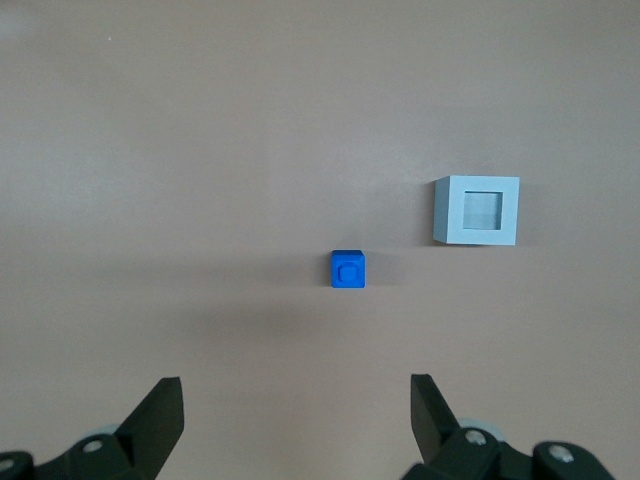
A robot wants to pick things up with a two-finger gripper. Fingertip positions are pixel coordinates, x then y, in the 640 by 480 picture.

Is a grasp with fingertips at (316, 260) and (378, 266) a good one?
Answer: Yes

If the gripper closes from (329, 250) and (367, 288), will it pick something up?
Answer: Yes

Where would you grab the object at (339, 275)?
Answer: [[324, 270], [370, 270]]

